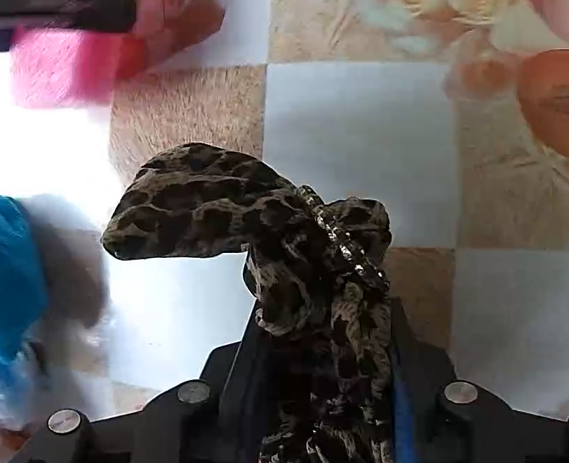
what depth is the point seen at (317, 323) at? 10.1 cm
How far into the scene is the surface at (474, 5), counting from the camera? 12.7 cm
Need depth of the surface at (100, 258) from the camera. 16.5 cm
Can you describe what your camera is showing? A dark leopard-print piece of fabric with a shiny beaded strip is between the gripper's jaws, over a brown-and-white checkered surface with some colourful items around the edges.
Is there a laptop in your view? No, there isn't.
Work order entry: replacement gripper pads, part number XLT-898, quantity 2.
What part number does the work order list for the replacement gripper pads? The part number listed is XLT-898.
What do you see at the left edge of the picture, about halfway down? It's a bright blue item that is only partly in view.
